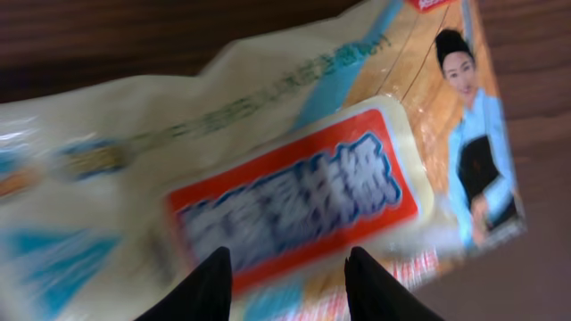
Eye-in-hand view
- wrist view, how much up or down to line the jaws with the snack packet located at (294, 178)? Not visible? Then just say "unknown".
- 0.8 in up
